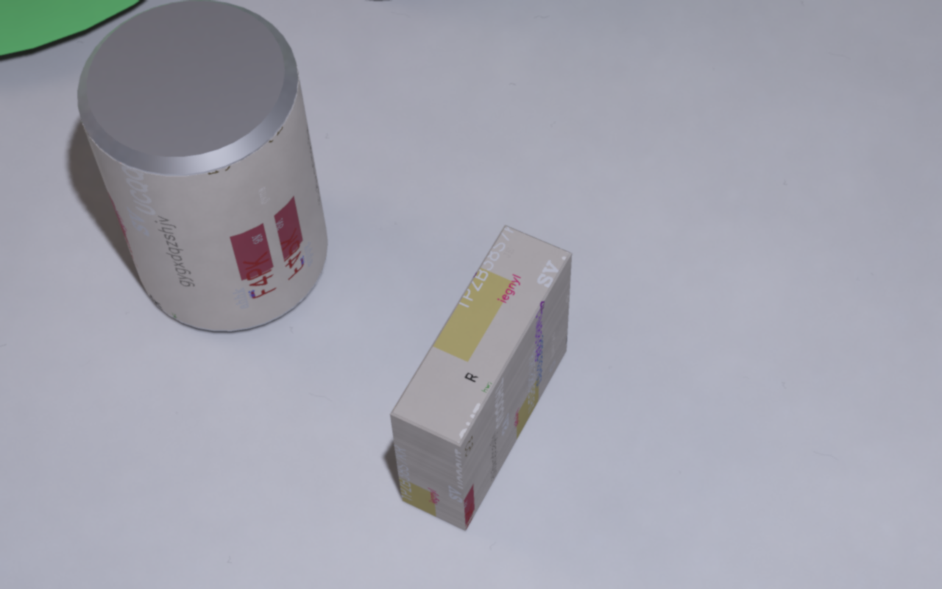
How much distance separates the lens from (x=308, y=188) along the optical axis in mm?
585

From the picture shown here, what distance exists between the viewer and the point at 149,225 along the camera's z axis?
1.843 ft

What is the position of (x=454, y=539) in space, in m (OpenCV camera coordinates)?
(-0.006, 0.086, 0.576)

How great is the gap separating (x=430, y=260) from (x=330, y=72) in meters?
0.103

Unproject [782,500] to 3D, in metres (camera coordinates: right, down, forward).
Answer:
(0.110, 0.073, 0.581)

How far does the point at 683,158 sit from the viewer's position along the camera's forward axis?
2.159 ft

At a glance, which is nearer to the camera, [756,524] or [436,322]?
[756,524]

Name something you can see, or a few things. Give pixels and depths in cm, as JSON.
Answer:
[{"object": "can", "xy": [207, 161], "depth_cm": 52.9}]

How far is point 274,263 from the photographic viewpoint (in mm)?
591

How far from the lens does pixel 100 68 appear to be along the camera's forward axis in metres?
0.548

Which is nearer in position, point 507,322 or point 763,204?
point 507,322

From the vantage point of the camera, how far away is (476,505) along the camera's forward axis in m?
0.575

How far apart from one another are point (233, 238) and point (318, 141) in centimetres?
11.2

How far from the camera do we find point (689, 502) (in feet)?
1.906

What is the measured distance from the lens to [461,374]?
0.531 metres

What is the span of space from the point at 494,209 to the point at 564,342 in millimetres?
72

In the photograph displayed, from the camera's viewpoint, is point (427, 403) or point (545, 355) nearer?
point (427, 403)

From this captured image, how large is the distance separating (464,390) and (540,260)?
0.182 ft
